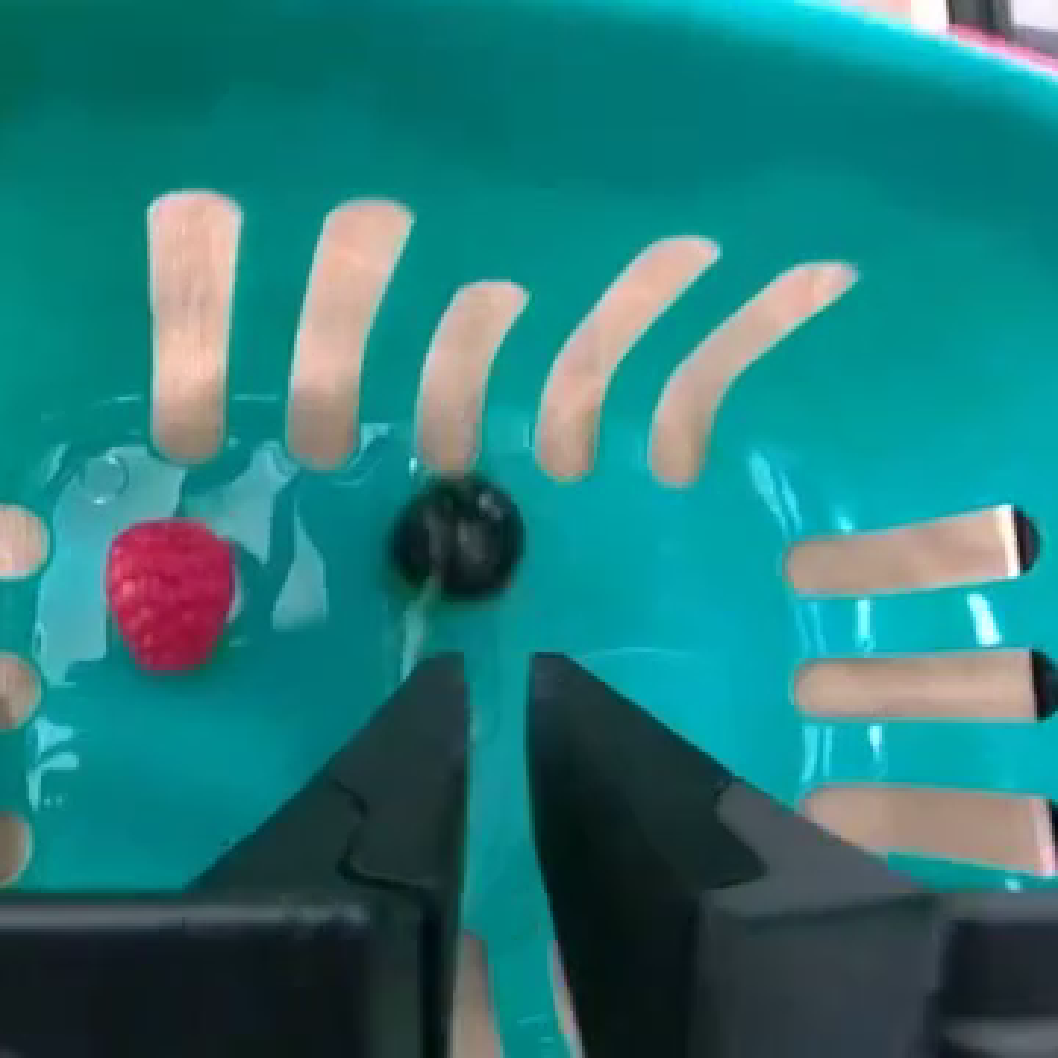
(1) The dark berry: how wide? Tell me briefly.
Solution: It's about 2.7 centimeters across.
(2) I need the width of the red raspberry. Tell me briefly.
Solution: 2.3 centimeters, roughly.
